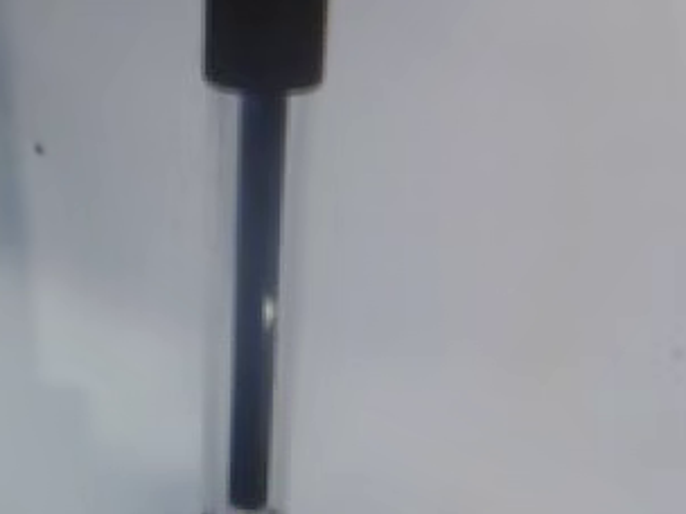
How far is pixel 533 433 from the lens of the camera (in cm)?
18.7

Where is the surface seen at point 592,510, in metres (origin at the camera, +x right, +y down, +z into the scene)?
(0.042, 0.043, 0.193)

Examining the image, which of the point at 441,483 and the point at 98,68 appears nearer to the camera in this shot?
the point at 98,68

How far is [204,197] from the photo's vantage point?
0.17 meters

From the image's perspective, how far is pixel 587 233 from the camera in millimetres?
180

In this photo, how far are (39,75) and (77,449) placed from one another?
0.195 feet

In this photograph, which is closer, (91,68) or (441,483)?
(91,68)

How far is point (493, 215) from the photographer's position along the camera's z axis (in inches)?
6.96

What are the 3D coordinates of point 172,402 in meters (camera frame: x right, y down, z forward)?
(-0.027, 0.023, 0.175)

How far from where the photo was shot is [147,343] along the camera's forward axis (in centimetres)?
17.2

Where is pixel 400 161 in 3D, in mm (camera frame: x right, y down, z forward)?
(9, -15, 172)

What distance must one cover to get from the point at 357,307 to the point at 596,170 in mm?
42

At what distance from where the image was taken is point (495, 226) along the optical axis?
17.7cm

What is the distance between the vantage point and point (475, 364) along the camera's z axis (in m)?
0.18

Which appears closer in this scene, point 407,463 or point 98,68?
point 98,68

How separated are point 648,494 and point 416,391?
0.04m

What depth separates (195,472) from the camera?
0.18 metres

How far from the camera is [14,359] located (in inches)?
6.65
